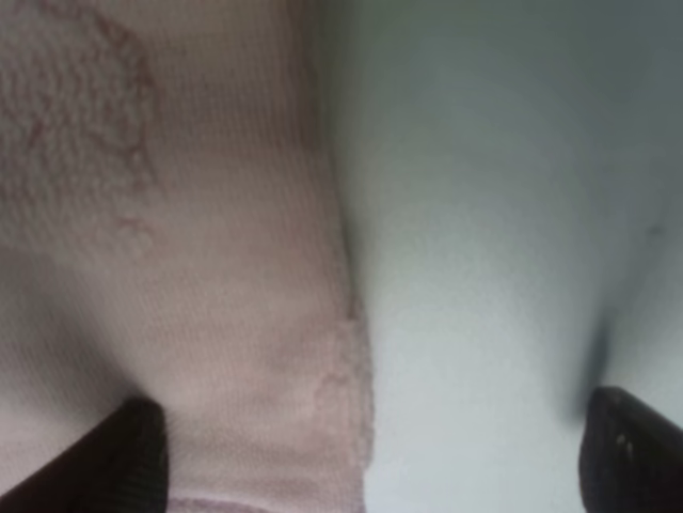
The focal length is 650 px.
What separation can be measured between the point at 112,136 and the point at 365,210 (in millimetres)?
39

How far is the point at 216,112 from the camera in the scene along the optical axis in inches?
3.63

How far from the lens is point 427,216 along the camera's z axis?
0.104 m

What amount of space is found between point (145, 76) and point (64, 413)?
0.218 feet

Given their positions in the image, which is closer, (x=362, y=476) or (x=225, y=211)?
(x=225, y=211)

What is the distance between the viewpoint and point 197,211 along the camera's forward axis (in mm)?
99

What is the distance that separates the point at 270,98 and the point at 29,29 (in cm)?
3.3

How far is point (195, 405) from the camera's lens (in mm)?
122

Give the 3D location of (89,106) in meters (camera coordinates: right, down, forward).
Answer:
(-0.035, -0.020, 0.091)

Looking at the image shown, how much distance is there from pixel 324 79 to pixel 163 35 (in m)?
0.022

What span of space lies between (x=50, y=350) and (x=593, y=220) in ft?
0.310

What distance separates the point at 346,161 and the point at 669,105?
4.8cm

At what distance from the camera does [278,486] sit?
0.424 ft

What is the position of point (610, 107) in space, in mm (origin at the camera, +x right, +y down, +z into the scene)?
(40, -21, 96)

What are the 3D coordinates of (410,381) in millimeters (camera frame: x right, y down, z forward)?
(13, 24, 120)

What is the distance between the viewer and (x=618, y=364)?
0.119m

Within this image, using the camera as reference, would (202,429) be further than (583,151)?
Yes

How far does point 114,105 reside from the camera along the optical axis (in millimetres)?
91

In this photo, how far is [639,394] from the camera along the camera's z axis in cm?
12.3

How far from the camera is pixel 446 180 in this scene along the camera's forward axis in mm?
101
